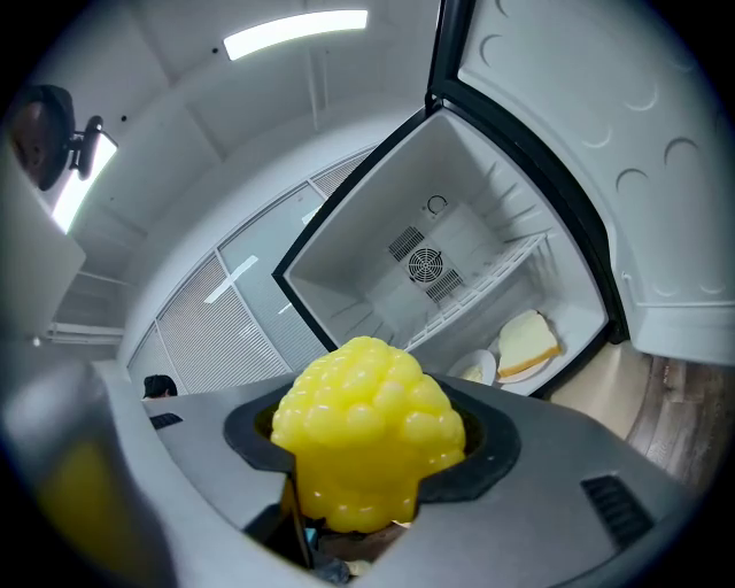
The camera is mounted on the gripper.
Operator: Compare the surface at x=374, y=327 with the surface at x=350, y=148: which one is closer to the camera?
Robot: surface at x=374, y=327
Operator: How far is the surface at x=345, y=194 from the surface at x=286, y=230 in cm? Leave out the unit.
Robot: 140.7
Operator: Depth-wise, which is further back, the surface at x=345, y=194 or the surface at x=386, y=279?
Robot: surface at x=386, y=279
Operator: Quick check: how far is the surface at x=302, y=249 from the surface at x=386, y=279 in cm? Leave out the unit.
Robot: 23.2
Operator: Give an estimate of the distance between the surface at x=350, y=148 and the surface at x=307, y=330. Measure in cm. Leave out the unit.
Robot: 191.2
Operator: Can you tell how far the surface at x=302, y=249 is from the camera in cm? Leave out the unit.
Robot: 26.4
Operator: Estimate the camera's range to the surface at x=286, y=230. Measure in cm. Leave out the unit.
Robot: 139.8
Operator: What is the depth value of the surface at x=307, y=330 in cm? Leave out the unit.
Robot: 126.6
